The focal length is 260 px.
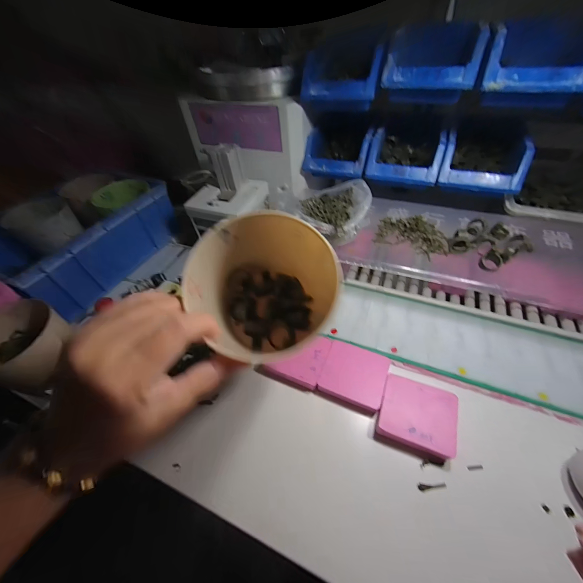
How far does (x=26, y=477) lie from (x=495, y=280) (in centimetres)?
59.7

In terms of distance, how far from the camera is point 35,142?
88.2cm

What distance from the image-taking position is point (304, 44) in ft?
1.594

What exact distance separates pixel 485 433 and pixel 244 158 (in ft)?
1.971

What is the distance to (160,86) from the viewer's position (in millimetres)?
821

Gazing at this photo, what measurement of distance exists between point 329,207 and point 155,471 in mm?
454

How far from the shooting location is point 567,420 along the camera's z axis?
333 mm

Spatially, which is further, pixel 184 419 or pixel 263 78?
pixel 263 78

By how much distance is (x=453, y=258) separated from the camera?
0.480 meters

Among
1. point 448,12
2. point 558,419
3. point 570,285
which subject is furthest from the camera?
point 448,12

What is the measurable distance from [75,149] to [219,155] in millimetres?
735

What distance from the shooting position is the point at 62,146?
0.876 metres

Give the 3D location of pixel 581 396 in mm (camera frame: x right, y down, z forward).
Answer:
(383, 139, 347)

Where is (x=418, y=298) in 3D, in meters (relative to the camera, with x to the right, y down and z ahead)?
(0.230, 0.013, 0.475)

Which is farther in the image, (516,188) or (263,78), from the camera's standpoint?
(263,78)

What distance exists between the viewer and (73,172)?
0.897m

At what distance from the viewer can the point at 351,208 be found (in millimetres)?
430

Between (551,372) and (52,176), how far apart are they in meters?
1.385

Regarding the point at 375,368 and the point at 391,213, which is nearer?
the point at 375,368

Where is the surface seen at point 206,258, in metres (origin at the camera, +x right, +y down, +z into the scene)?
(-0.069, -0.027, 0.214)

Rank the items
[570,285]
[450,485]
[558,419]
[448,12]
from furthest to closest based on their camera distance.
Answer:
[448,12]
[570,285]
[558,419]
[450,485]

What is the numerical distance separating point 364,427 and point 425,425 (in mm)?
75

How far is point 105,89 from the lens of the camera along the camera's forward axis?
32.42 inches
